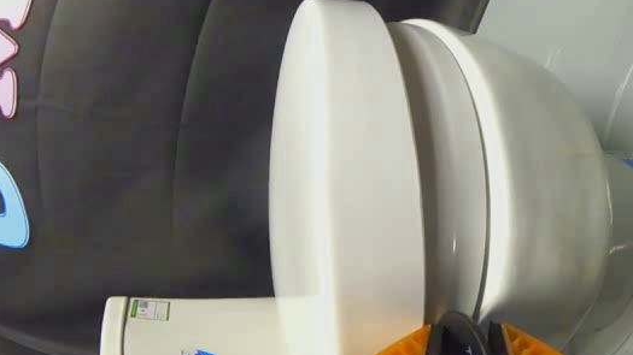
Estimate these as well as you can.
### For the surface at (x=156, y=108) and the surface at (x=234, y=333), which is farther from the camera?
the surface at (x=156, y=108)

### Work out how far the surface at (x=587, y=3) is from the camera's viewpoint. Use centimeters.
44 cm

### How far does the camera sit from the surface at (x=220, y=34)? Use centimeters.
72 cm

### So how far away from us is the surface at (x=257, y=209) in this picture? Use centimeters.
95 cm

### distance from camera to the surface at (x=169, y=81)? Use centimeters.
75 cm

### Camera distance of the surface at (x=588, y=88)? Use centimeters.
44 cm

### Estimate the true distance between the surface at (x=156, y=108) and the surface at (x=169, y=81). Use centimeters.
7 cm

